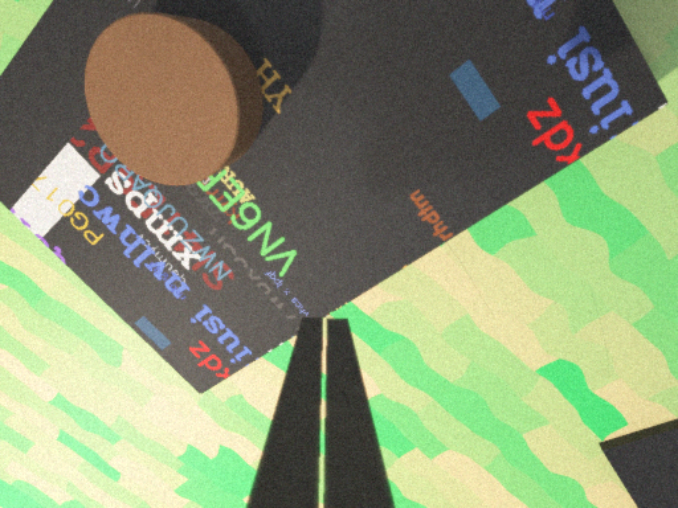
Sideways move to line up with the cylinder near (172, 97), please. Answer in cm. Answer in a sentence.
With respect to the gripper tips, the lateral displacement of the cylinder near (172, 97) is 5.2 centimetres left.
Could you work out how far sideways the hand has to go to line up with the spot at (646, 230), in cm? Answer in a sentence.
The left/right gap between the gripper fingers and the spot at (646, 230) measures 14.1 centimetres right.
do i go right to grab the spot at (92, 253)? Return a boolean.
false
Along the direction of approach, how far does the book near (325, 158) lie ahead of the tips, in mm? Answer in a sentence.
Depth-wise, along the approach, the book near (325, 158) lies in front of the fingers by 73 millimetres.
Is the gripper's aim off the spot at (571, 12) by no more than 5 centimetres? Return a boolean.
false
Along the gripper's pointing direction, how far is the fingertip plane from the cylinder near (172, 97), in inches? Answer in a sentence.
The cylinder near (172, 97) lies ahead of the gripper tips, along the gripper axis, by 2.2 inches.
